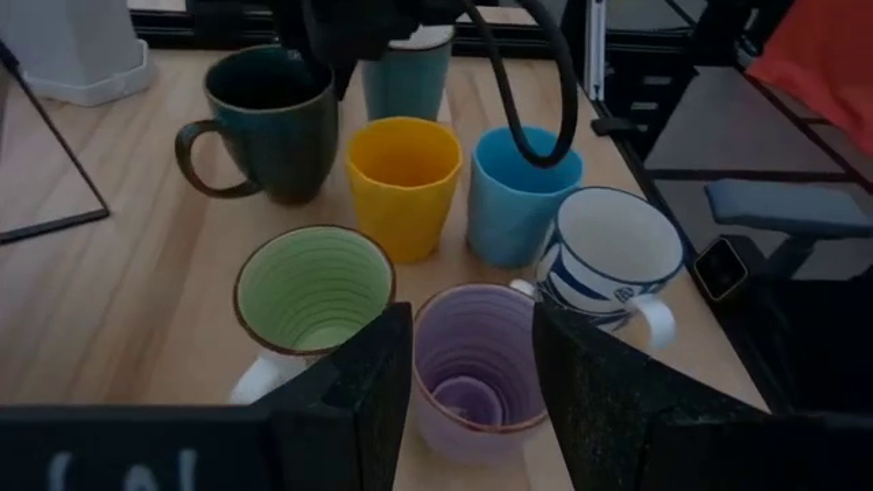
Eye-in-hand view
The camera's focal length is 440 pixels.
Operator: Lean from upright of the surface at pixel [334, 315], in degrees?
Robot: 16
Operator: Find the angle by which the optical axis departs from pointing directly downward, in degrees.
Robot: 41
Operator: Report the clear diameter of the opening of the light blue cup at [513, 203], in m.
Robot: 0.082
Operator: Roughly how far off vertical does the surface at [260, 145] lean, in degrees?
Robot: 4
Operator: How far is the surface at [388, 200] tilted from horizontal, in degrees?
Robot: 84
